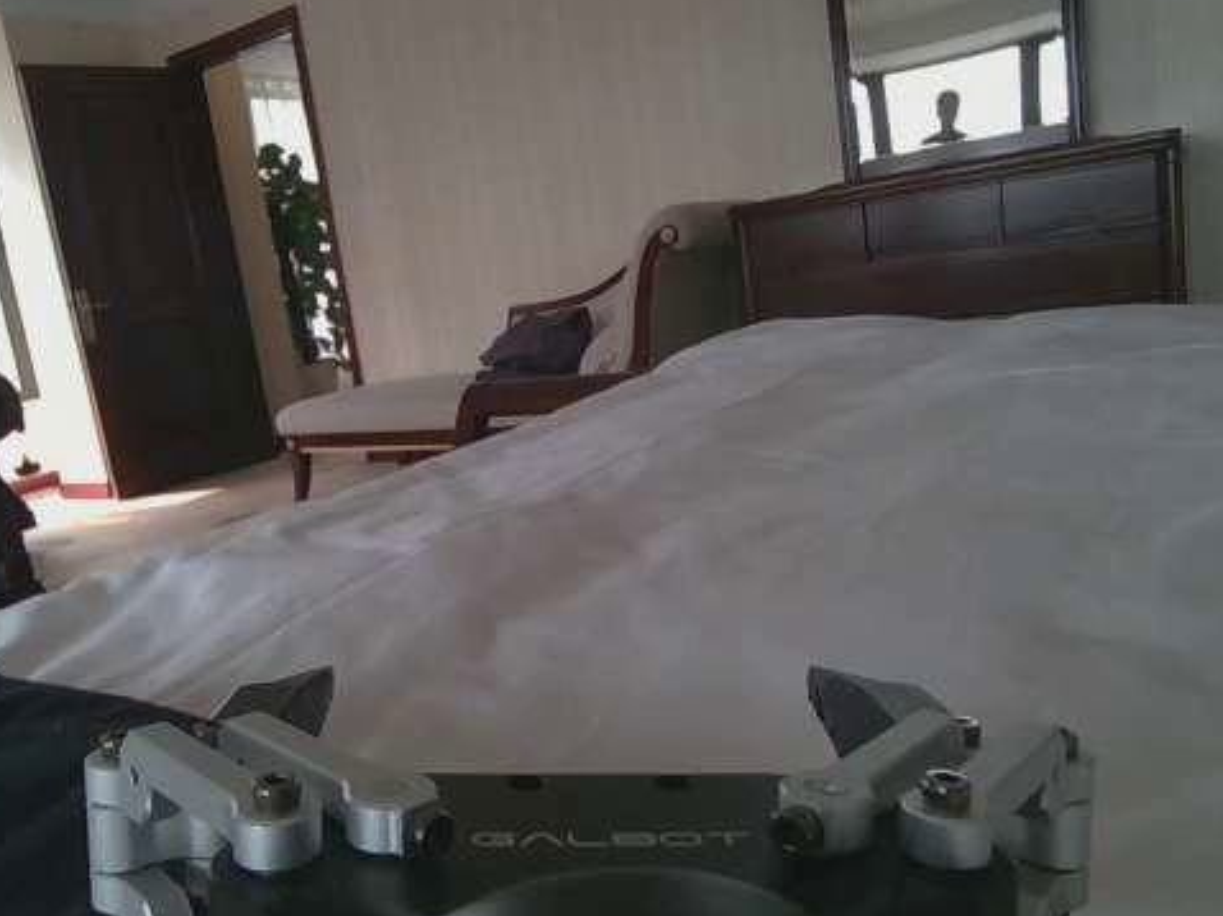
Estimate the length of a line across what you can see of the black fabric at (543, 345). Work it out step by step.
True size: about 39.9 cm
Edge pixels: (481, 356), (589, 338)
Size in the image = sqrt((589 - 481)^2 + (356 - 338)^2) = 109 px
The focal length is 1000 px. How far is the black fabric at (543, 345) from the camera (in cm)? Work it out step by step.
Distance from the camera = focal length * true size / size in the image = 1000 * 39.9 / 109 = 366.1 cm
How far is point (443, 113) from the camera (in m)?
4.16
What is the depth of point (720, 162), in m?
3.55
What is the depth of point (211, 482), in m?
4.91
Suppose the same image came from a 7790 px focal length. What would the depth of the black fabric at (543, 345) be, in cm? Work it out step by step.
Distance from the camera = focal length * true size / size in the image = 7790 * 39.9 / 109 = 2851.6 cm
